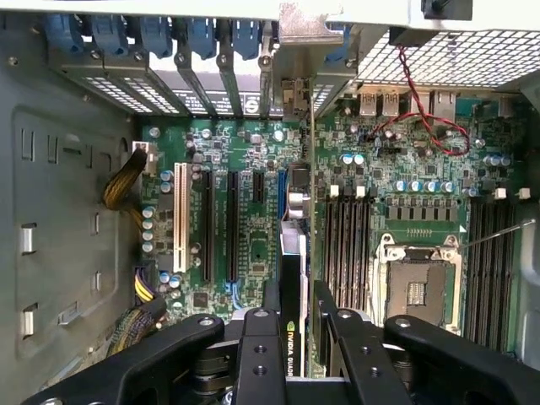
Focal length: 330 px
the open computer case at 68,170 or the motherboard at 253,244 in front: The open computer case
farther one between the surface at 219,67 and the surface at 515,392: The surface at 219,67
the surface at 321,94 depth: 19.6 cm
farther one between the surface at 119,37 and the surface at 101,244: The surface at 101,244
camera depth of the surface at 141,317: 20.4 cm
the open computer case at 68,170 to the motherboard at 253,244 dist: 14.5 cm
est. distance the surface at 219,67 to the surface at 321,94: 6.5 cm
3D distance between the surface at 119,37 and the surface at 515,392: 18.2 cm
